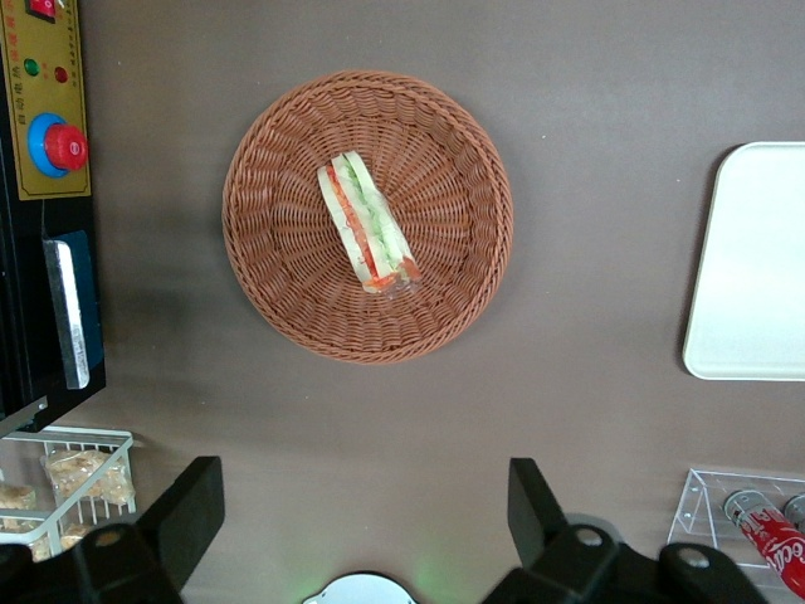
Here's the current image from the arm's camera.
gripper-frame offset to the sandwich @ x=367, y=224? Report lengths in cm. Left 2.1 centimeters, up 8.1 centimeters and forward 30.1 centimeters
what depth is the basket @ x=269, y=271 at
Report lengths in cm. Approximately 53.7 centimeters
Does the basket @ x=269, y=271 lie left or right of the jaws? Left
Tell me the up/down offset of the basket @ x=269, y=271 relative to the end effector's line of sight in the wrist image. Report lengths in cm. Up 3.1 centimeters
